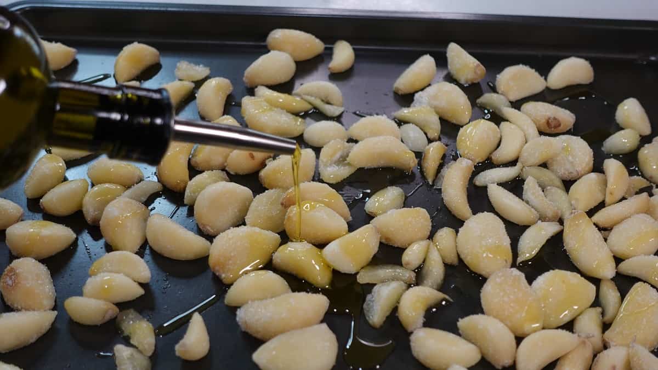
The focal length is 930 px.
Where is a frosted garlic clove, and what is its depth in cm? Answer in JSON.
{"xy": [282, 314], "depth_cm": 31.1}
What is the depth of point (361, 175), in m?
0.37
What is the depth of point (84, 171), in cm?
36.9
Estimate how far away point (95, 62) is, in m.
0.42
